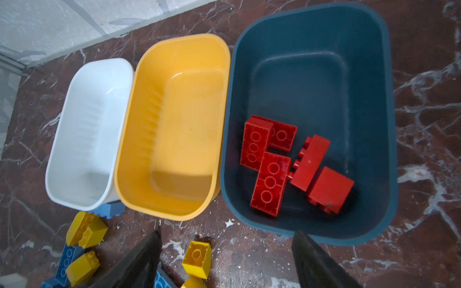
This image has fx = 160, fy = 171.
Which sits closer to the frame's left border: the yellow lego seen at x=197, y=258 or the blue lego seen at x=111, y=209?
the blue lego
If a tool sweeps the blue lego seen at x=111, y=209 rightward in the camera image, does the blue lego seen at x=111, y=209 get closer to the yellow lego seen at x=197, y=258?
yes
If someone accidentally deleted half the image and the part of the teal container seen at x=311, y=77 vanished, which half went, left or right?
right
